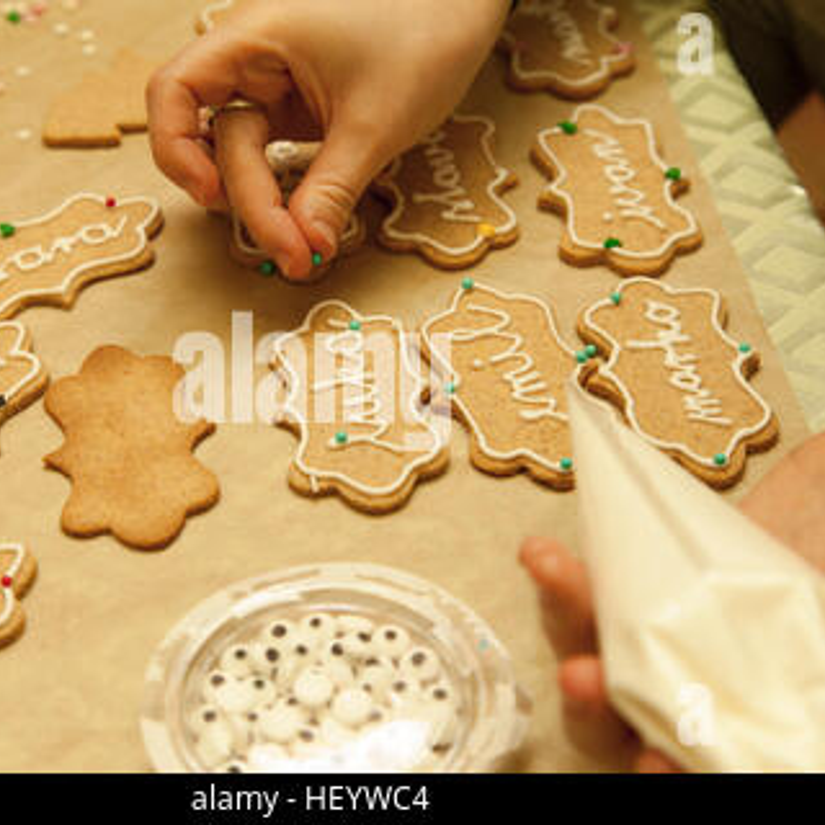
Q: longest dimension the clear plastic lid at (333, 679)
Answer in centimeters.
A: 8.9cm
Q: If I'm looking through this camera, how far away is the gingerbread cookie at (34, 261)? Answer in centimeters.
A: 55.3cm
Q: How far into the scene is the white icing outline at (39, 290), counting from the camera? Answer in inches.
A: 21.4in
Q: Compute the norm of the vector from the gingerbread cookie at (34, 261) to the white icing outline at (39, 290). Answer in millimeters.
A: 14mm
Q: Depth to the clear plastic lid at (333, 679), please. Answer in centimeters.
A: 43.5cm
